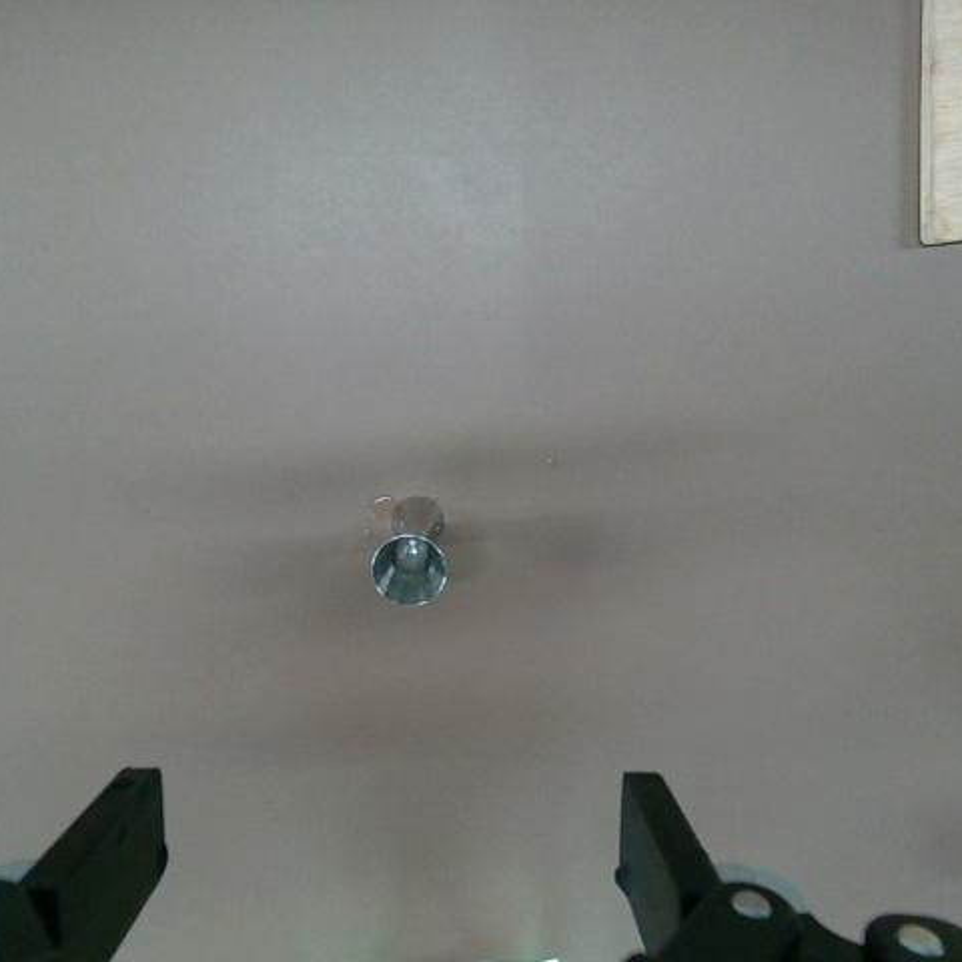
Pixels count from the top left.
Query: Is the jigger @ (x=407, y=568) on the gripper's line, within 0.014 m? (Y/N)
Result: N.
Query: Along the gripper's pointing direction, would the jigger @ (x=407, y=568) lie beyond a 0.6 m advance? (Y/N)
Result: N.
